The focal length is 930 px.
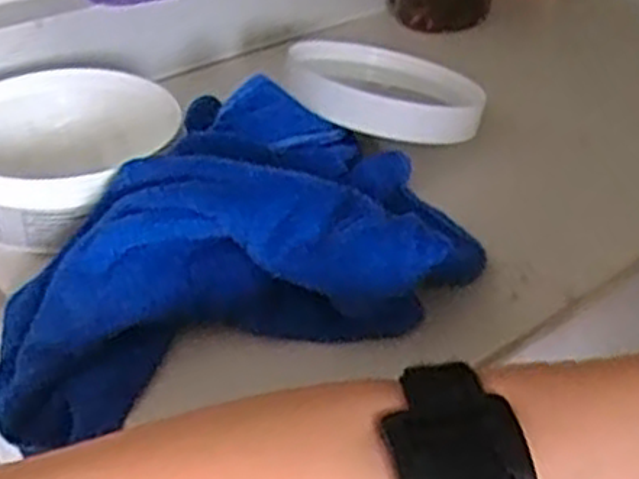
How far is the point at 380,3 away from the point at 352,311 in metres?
0.316

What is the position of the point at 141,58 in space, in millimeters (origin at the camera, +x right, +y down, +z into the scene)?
(-98, -100, 516)

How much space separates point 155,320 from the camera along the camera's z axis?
33.7 centimetres

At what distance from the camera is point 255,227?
0.345 m

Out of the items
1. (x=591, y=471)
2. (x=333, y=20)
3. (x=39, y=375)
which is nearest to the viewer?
(x=591, y=471)

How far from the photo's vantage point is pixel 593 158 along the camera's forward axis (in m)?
0.514

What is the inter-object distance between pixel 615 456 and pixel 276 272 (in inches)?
5.52

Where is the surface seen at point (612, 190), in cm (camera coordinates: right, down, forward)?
(16.3, -2.7, 50.8)

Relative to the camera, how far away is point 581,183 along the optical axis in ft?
1.643

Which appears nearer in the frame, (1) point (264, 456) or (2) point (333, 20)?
(1) point (264, 456)

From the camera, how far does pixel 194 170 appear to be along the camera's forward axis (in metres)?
0.355

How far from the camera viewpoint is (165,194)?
35.4cm

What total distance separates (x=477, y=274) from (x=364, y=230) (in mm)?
72

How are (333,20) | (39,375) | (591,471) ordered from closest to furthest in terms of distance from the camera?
(591,471)
(39,375)
(333,20)

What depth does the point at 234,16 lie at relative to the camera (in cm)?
54.0

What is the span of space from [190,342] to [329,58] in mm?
207

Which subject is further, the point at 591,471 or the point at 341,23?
the point at 341,23

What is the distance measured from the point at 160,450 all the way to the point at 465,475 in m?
0.080

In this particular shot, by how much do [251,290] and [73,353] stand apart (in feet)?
0.214

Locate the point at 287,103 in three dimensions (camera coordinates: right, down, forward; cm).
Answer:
(-1.5, -6.3, 42.8)

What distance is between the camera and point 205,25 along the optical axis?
0.526 m

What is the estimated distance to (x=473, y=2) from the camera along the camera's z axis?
580 millimetres
